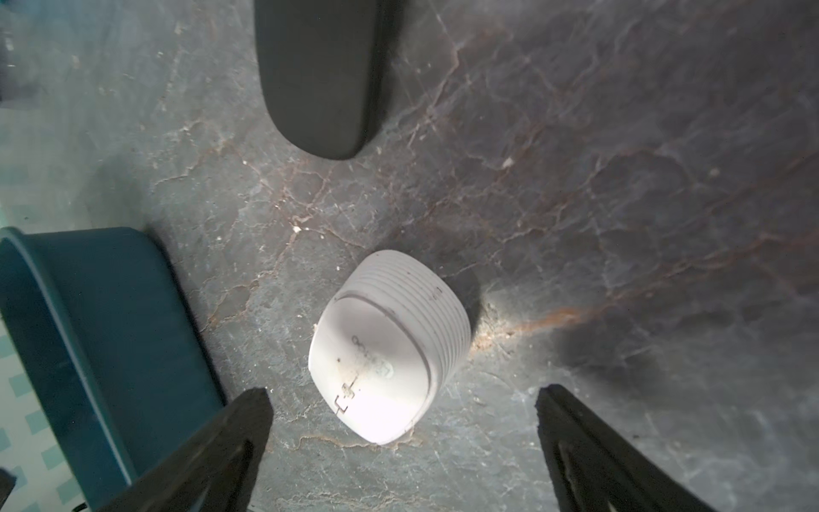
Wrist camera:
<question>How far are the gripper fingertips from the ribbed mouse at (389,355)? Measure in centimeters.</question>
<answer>1.9cm</answer>
